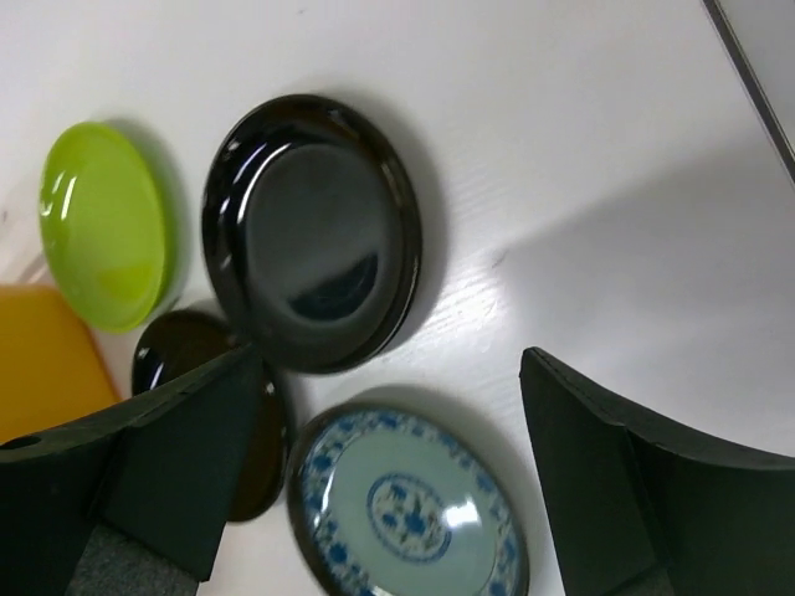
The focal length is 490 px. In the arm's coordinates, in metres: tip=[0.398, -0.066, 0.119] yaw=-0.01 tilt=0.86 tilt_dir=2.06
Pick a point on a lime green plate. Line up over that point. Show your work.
Lime green plate: at (103, 217)
Where the gripper would land: (497, 310)
Error right in the image ≈ -0.305 m
Error up in the image ≈ 0.045 m
Image right, in the arm's axes = (cos(yaw), sin(yaw)) = (cos(-0.01), sin(-0.01)) = (1.000, -0.010)
Image up, in the arm's axes = (-sin(yaw), cos(yaw)) = (0.010, 1.000)
Move = error right × image right + error up × image up = -0.305 × (1.000, -0.010) + 0.045 × (0.010, 1.000) = (-0.305, 0.048) m
Goal = tip + move = (0.398, -0.066) + (-0.305, 0.048) = (0.093, -0.018) m
Distance to move = √((-0.305)² + 0.048²) = 0.309 m
Lined up before moving (within 0.02 m)? 0.309 ≥ 0.02, so no
